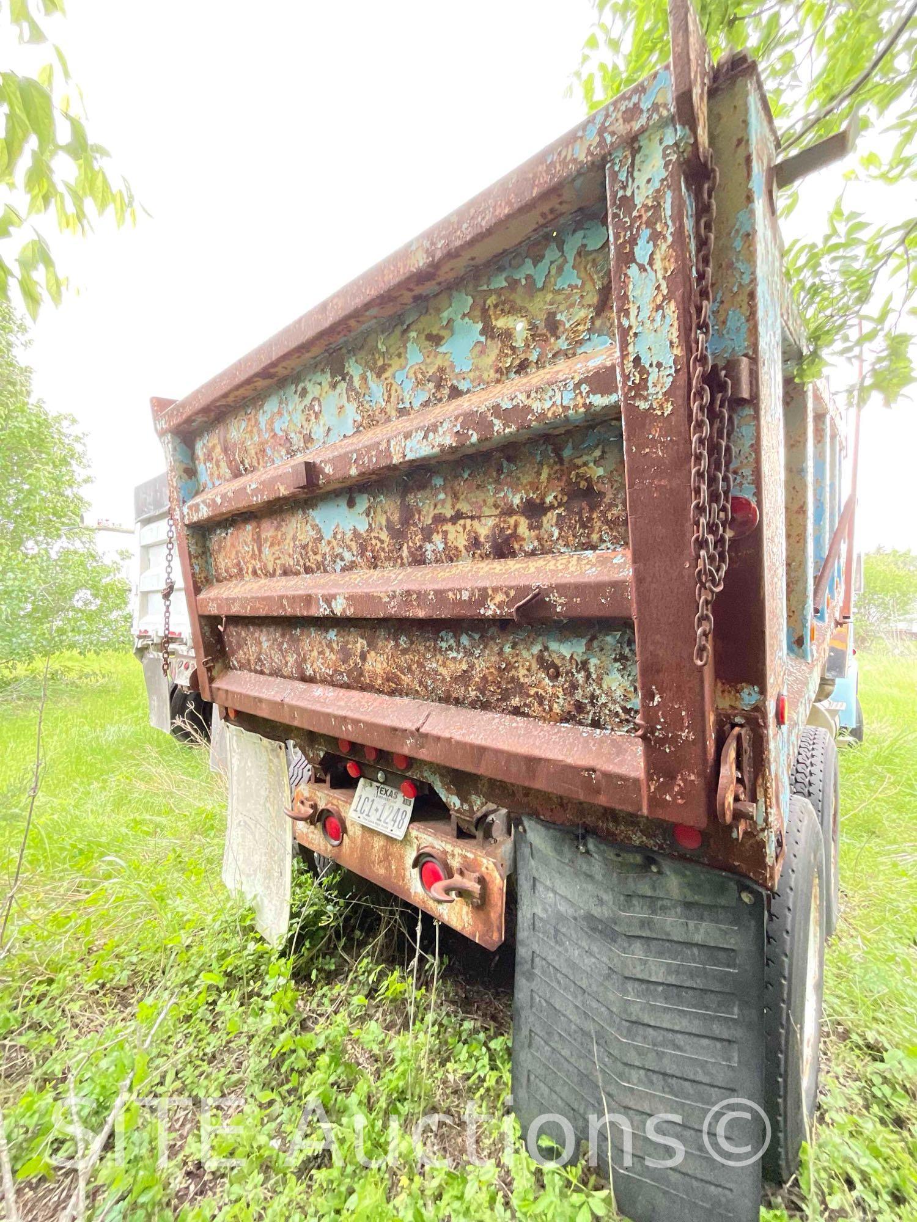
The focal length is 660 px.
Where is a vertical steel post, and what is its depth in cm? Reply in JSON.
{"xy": [751, 435], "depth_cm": 148.0}
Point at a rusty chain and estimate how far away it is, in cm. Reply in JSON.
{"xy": [709, 435], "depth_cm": 143.5}
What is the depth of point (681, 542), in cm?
144.6
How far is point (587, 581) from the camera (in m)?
1.626
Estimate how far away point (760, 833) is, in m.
1.526
